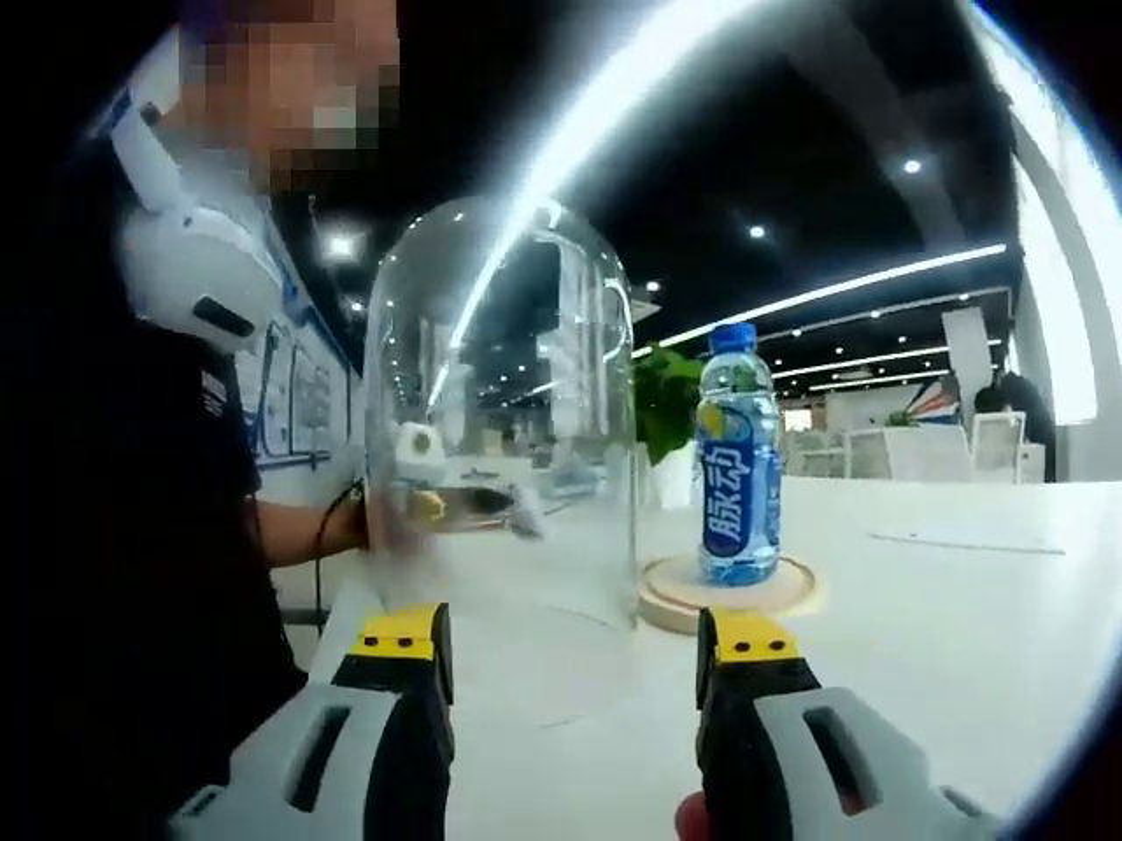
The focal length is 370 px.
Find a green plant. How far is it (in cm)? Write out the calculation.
Pixel: (667, 403)
Opposite edges: (653, 463), (671, 349)
Size in pixels = sqrt((671 - 653)**2 + (463 - 349)**2) = 115 px
Physical size ~ 21.0 cm
Distance = focal length * physical size / size in pixels = 370 * 21.0 / 115 = 67.6 cm
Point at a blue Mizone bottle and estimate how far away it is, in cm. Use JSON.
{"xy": [738, 459], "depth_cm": 25.2}
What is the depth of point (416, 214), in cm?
255.7
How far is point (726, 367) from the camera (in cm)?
26.9
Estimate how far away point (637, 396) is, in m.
0.643
